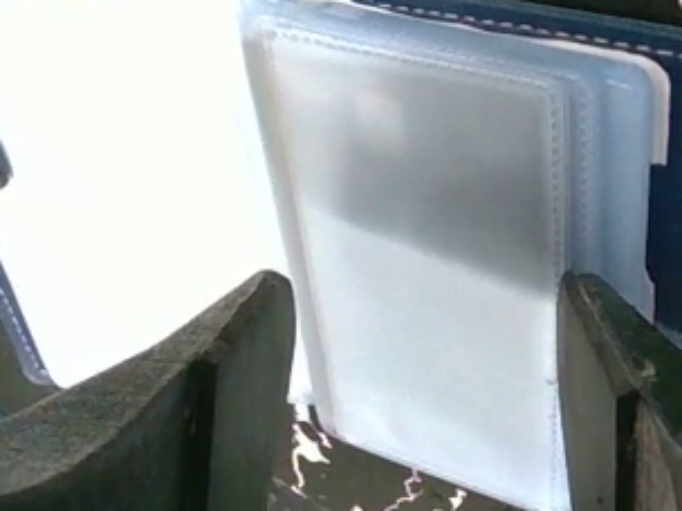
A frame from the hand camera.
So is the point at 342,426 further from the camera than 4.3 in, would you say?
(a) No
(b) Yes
b
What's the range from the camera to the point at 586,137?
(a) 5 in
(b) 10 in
a
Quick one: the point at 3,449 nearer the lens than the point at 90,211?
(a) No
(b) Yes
b
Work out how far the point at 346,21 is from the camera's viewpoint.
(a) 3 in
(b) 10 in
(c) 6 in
c
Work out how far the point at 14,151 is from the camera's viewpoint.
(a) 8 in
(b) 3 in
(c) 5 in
a
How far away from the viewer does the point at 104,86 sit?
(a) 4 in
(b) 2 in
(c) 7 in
c
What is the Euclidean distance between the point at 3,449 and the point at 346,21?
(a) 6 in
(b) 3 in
b
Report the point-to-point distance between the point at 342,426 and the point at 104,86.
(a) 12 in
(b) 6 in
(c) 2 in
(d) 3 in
d
